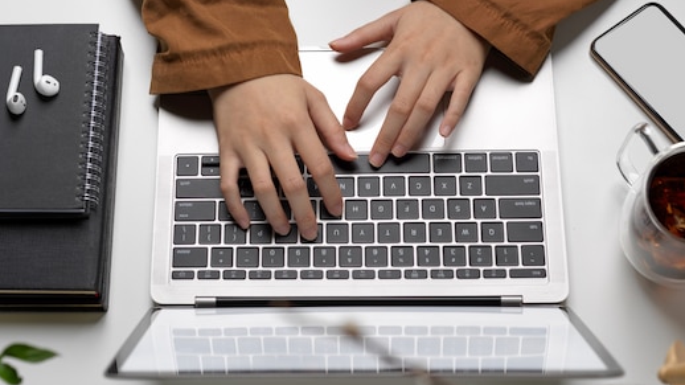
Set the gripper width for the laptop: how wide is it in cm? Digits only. 29.8
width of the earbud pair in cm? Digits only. 3.6
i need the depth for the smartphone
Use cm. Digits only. 99.5
